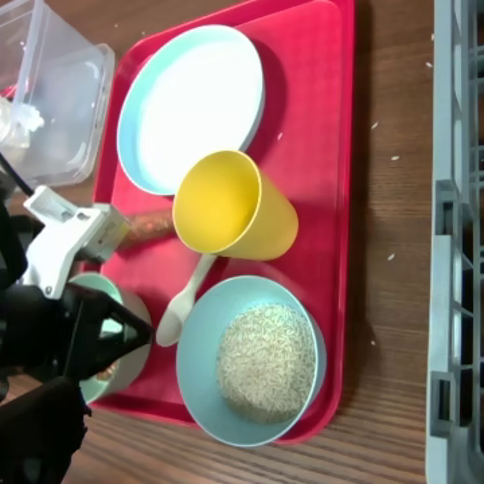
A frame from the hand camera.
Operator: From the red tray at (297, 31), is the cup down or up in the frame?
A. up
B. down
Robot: B
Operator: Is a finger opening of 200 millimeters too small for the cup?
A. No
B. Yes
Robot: A
